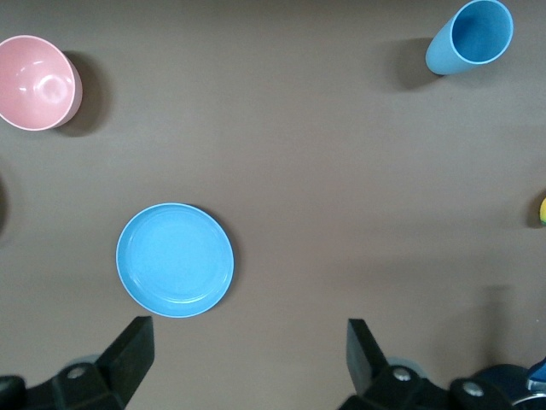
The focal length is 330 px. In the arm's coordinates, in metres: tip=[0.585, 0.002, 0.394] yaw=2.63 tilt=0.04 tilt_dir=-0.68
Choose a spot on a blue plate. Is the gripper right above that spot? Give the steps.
Blue plate: pixel (175, 252)
Spot straight below the gripper: (275, 216)
Offset right in the image: about -0.172 m
Offset up in the image: about -0.061 m
Image right, in the arm's axes = (cos(yaw), sin(yaw)) = (cos(2.63), sin(2.63)) = (-0.872, 0.490)
Image up, in the arm's axes = (-sin(yaw), cos(yaw)) = (-0.490, -0.872)
Move = offset right * image right + offset up * image up = -0.172 * (-0.872, 0.490) + (-0.061) * (-0.490, -0.872) = (0.180, -0.031) m
Goal = tip + move = (0.585, 0.002) + (0.180, -0.031) = (0.765, -0.029) m
Distance to move = sqrt(0.180^2 + (-0.031)^2) = 0.183 m
Lined up (within 0.02 m)? 0.183 >= 0.02, so no
